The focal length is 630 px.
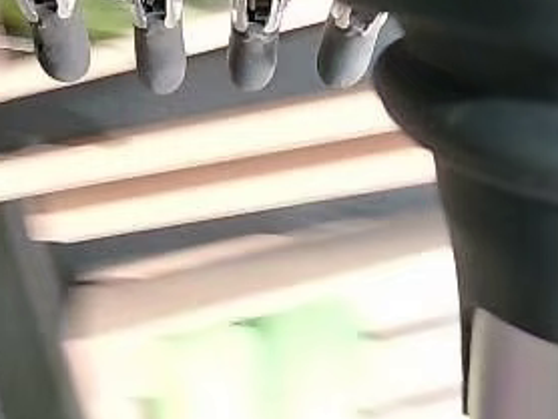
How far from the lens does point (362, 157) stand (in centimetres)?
31.5

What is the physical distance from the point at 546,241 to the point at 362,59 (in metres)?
0.103

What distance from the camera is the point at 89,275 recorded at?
336 millimetres

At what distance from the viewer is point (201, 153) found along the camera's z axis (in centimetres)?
27.9

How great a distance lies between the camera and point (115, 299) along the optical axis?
1.074ft

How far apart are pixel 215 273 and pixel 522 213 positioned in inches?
11.39

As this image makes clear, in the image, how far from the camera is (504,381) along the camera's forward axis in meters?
0.069

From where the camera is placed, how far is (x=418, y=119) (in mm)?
62

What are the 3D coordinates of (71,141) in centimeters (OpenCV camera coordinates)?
(-9.5, -3.1, 27.8)

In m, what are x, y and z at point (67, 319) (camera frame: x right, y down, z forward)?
(-0.111, 0.059, 0.318)

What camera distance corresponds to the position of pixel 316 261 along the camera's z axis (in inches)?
13.55

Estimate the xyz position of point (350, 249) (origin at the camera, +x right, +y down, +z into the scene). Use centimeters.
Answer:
(3.8, 2.3, 34.9)

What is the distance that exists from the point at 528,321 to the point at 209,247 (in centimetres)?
28.8

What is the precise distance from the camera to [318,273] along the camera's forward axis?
0.338 m

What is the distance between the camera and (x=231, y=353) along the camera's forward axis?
0.411 meters
